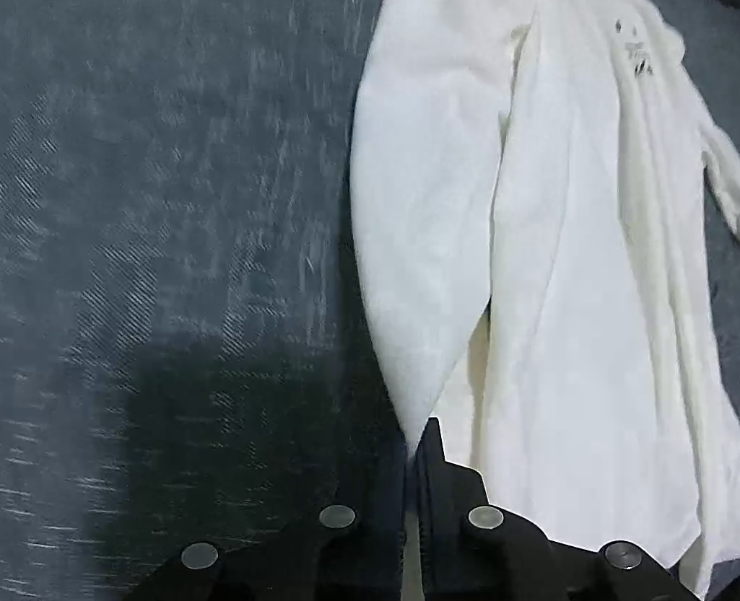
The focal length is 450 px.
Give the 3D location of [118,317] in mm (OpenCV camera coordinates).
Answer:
(-90, 6, 144)

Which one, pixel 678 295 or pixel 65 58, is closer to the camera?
pixel 65 58

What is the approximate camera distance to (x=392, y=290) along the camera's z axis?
0.160 m

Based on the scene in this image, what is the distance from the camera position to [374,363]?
180 millimetres

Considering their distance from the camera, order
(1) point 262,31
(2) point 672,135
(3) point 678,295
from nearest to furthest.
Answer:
(1) point 262,31, (3) point 678,295, (2) point 672,135

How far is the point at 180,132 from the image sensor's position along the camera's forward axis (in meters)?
0.166

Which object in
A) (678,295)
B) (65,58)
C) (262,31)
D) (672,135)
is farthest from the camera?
(672,135)

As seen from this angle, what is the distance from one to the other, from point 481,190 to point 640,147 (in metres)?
0.184

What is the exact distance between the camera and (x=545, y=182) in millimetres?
196

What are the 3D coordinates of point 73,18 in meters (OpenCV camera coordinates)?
(-0.147, -0.135, 0.150)

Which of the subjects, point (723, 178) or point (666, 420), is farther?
point (723, 178)

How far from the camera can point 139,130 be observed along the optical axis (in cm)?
15.9

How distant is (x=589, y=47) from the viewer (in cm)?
28.0

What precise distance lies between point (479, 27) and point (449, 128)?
0.085m

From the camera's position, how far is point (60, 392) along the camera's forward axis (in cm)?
12.9

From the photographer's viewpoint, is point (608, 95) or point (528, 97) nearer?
point (528, 97)

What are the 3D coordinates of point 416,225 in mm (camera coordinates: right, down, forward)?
(17, -28, 169)

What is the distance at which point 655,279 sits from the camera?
24.6cm

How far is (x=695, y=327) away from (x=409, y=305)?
227mm

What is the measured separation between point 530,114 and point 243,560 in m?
0.220

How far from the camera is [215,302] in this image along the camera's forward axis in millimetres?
161

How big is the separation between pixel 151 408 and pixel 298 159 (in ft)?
0.382

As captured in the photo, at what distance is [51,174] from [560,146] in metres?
0.236
